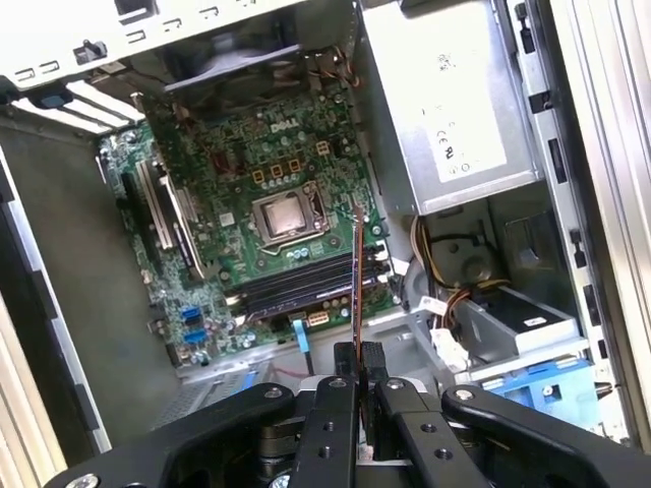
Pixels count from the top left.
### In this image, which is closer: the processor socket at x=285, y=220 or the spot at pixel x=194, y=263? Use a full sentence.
Comparing the processor socket at x=285, y=220 and the spot at pixel x=194, y=263, the smaller distance from the camera belongs to the spot at pixel x=194, y=263.

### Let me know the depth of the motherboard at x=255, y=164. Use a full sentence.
By my estimate, the motherboard at x=255, y=164 is 390 mm from the camera.

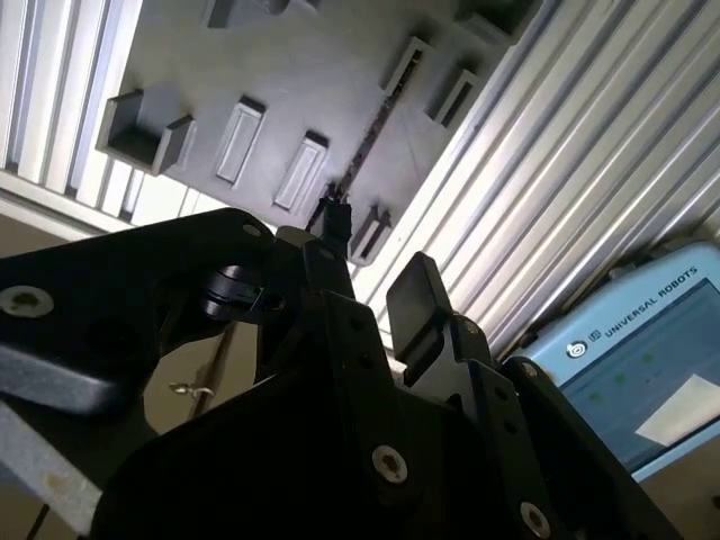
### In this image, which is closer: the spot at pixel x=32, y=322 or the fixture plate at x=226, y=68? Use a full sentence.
Comparing the spot at pixel x=32, y=322 and the fixture plate at x=226, y=68, the smaller distance from the camera belongs to the spot at pixel x=32, y=322.

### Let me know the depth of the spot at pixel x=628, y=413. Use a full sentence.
By my estimate, the spot at pixel x=628, y=413 is 405 mm from the camera.

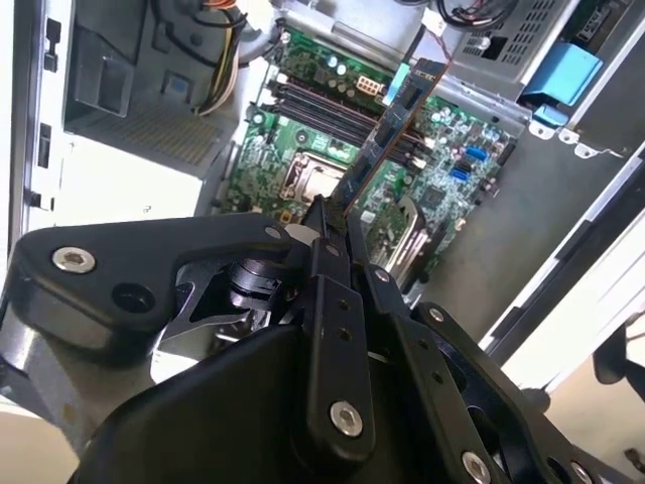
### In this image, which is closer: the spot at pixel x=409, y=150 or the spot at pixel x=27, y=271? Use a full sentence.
Comparing the spot at pixel x=409, y=150 and the spot at pixel x=27, y=271, the smaller distance from the camera belongs to the spot at pixel x=27, y=271.

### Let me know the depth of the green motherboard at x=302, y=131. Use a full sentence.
By my estimate, the green motherboard at x=302, y=131 is 375 mm from the camera.

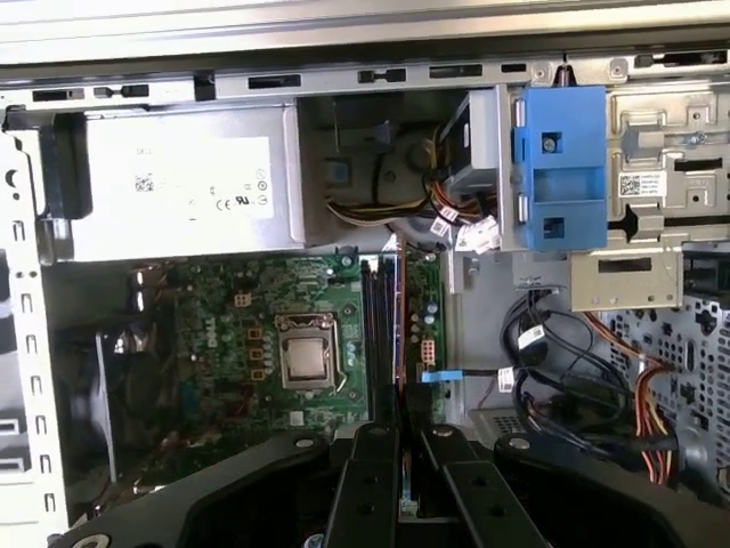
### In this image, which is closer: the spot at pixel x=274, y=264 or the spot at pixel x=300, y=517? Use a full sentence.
Comparing the spot at pixel x=274, y=264 and the spot at pixel x=300, y=517, the smaller distance from the camera belongs to the spot at pixel x=300, y=517.

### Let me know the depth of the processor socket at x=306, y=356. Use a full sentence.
By my estimate, the processor socket at x=306, y=356 is 392 mm from the camera.

